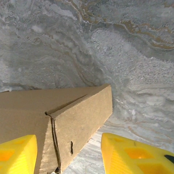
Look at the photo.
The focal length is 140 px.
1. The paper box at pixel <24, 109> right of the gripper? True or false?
false
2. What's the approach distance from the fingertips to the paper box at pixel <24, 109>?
4.1 cm
